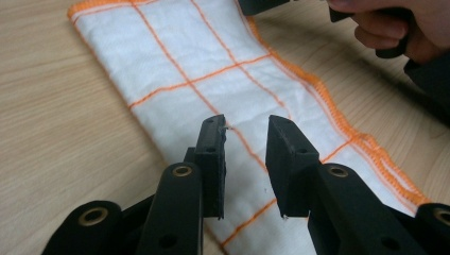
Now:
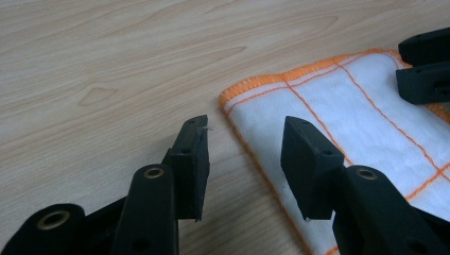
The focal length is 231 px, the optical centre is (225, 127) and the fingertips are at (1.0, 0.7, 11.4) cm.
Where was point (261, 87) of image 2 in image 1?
[106, 5]
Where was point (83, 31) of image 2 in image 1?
out of view
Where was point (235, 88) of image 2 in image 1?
[82, 4]
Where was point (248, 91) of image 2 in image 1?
[94, 7]
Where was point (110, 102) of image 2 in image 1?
out of view
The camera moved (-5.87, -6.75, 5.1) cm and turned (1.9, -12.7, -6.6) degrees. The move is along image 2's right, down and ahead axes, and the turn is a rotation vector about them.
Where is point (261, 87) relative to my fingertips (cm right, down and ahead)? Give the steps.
Match in image 1: (106, 5)
Lens distortion: small
Corrected for the turn = (106, 5) rotated by (-1.9, 12.7, 6.6) degrees = (179, 14)
Disparity in x = 179 - 261 = -82 px
Pixels from centre = 179 - 225 = -46 px
Depth = (focal length * move right - pixels from centre * move ahead) / disparity = (231 * (-5.87) - (-46) * 5.1) / (-82) = (-1355.97 - (-234.6)) / (-82) = -1121.37 / (-82) = 13.7 cm
Right of the camera = (x - centre x) * depth / focal length = (261 - 225) * 13.7 / 231 = 2.1 cm
Down from the camera = (y - centre y) * depth / focal length = (87 - 127) * 13.7 / 231 = -2.4 cm
Offset = (right, down, depth) - fingertips = (2.1, -2.4, 13.7) - (1.0, 0.7, 11.4) = (1.1, -3.1, 2.3) cm
Would closing now pinch that exact spot? no
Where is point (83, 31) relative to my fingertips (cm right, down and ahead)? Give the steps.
Match in image 1: out of view, so can't triangulate
Estimated depth ≈ 16.0 cm
Right of the camera = (x - centre x) * depth / focal length = (83 - 225) * 16.0 / 231 = -9.8 cm
Down from the camera = (y - centre y) * depth / focal length = (31 - 127) * 16.0 / 231 = -6.6 cm
Offset = (right, down, depth) - fingertips = (-9.8, -6.6, 16.0) - (1.0, 0.7, 11.4) = (-10.8, -7.3, 4.6) cm
Would closing now pinch that exact spot? no
